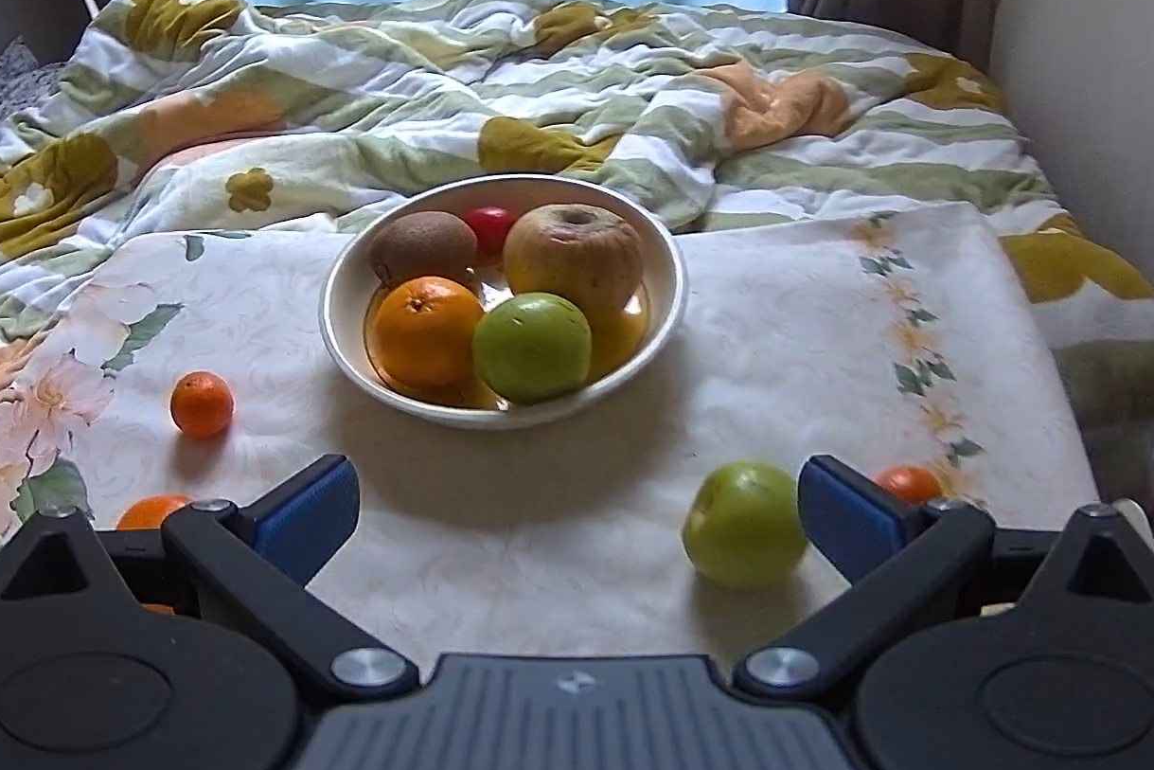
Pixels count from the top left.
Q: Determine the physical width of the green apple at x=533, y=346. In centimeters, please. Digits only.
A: 5.4
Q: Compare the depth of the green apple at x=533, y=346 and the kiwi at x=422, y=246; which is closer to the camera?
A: green apple
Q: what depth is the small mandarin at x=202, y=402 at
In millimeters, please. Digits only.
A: 329
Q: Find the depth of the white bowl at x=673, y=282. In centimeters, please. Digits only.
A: 37.4
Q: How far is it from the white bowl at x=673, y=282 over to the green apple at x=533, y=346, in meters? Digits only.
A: 0.099
